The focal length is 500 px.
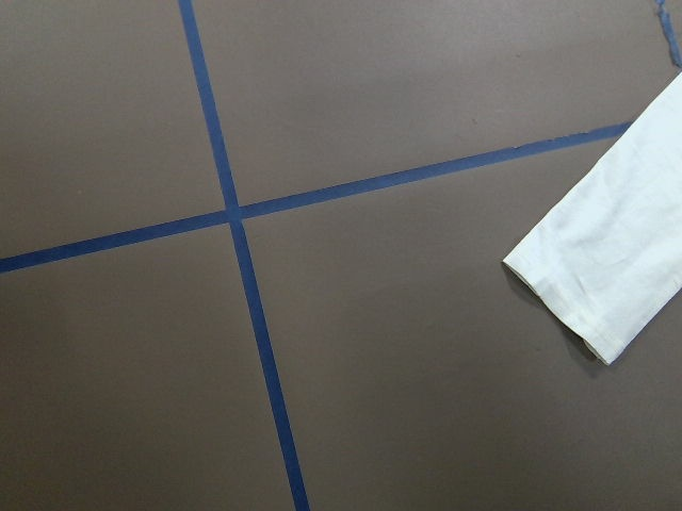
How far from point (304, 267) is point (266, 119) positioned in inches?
4.70

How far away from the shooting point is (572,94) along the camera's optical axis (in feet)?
1.368

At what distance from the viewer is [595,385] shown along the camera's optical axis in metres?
0.394

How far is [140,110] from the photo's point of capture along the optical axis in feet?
1.235

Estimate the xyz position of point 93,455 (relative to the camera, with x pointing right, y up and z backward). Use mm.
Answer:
(-175, -139, -349)

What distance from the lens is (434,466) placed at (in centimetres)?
37.4

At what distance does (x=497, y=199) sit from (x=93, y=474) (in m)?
0.365

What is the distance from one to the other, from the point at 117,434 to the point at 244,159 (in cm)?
22.1

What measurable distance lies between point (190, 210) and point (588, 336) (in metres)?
0.328

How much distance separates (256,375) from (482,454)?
182 mm

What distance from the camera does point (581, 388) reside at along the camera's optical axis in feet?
1.288

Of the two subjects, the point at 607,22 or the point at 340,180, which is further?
the point at 607,22

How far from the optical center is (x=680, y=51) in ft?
1.418

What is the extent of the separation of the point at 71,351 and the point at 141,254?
0.084 meters

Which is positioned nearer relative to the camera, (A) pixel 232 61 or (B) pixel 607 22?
(A) pixel 232 61

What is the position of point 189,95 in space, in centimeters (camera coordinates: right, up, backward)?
(-11.7, 12.6, -38.2)

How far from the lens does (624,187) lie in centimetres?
41.3

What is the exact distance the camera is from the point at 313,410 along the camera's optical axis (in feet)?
1.210

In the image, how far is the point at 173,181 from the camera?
374 mm

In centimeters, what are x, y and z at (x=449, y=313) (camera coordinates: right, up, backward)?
(8.4, -4.3, -38.7)

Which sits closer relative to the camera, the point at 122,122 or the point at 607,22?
the point at 122,122
